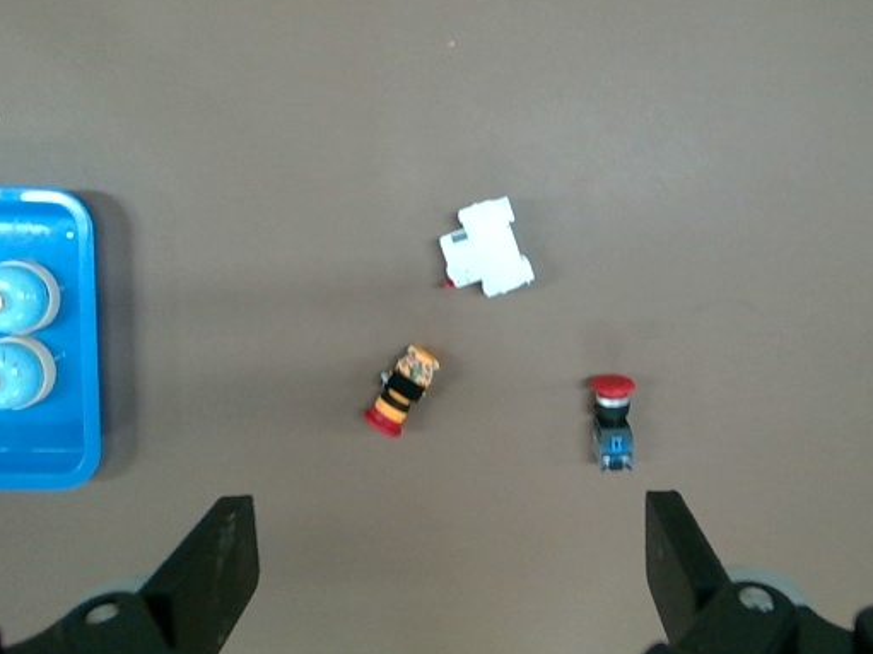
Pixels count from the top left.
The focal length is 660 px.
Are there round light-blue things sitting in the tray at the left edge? Yes, two round light-blue items are in the tray.
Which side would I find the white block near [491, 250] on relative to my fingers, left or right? right
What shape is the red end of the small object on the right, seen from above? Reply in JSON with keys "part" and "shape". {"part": "red end", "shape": "oval"}
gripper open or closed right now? Open, jaws wide apart
